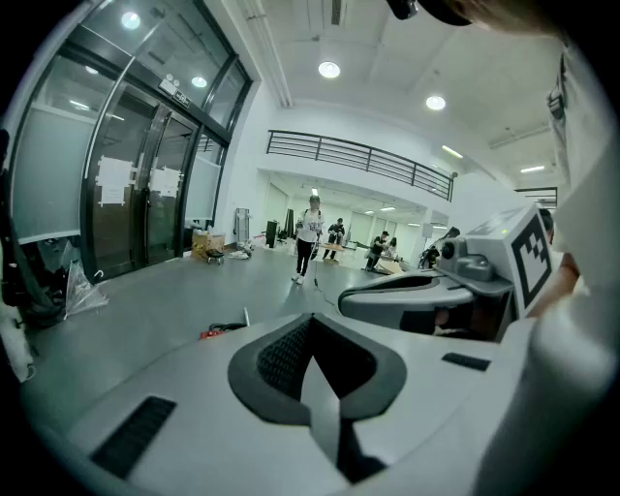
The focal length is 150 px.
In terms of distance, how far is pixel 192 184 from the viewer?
222.2 centimetres

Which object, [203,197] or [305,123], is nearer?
[203,197]

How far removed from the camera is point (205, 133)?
6.834 ft

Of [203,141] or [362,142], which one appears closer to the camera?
[203,141]

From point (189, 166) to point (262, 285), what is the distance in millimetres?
2489

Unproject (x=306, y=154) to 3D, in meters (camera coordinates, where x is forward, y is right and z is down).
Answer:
(4.046, -0.137, -2.745)

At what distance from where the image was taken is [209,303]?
4.808 ft

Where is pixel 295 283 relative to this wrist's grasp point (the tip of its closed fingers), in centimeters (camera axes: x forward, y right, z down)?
(250.7, -28.5, 66.0)

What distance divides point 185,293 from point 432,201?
6470 mm

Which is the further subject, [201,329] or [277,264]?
[277,264]

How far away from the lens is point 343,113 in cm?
377.3

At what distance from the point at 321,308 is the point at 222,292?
1.398 m

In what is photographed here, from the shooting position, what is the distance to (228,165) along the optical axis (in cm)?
288.7

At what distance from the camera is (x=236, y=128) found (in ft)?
9.017

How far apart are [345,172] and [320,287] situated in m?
3.280

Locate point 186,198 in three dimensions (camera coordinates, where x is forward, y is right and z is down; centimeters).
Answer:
(212.5, -226.8, -84.6)

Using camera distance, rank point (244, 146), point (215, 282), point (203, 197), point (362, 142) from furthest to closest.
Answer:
point (362, 142), point (244, 146), point (203, 197), point (215, 282)

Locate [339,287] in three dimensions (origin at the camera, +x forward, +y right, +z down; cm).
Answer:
(283.8, 57.0, 85.9)

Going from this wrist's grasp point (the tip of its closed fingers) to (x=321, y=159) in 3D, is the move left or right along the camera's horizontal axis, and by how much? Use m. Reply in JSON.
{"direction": "right", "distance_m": 0.294}

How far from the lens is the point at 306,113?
384.4cm

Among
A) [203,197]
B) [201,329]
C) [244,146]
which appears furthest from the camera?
[244,146]

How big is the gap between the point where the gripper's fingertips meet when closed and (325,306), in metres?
2.129

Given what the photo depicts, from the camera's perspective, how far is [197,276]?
191.4cm

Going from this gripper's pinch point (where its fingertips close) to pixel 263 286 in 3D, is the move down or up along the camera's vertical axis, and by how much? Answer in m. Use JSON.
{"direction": "down", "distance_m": 0.621}

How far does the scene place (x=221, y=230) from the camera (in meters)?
3.116

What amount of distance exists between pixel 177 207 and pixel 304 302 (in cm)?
272.4

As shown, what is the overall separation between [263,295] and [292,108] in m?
5.608
